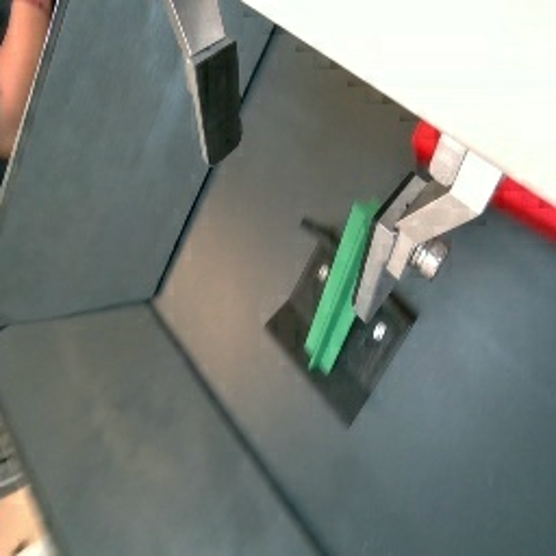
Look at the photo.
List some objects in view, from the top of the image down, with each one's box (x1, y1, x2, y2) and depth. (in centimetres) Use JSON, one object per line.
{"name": "red object", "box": [413, 122, 556, 241], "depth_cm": 25.9}
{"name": "green plastic part", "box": [304, 200, 380, 374], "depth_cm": 31.3}
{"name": "black mounting plate", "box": [267, 237, 415, 426], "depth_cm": 35.7}

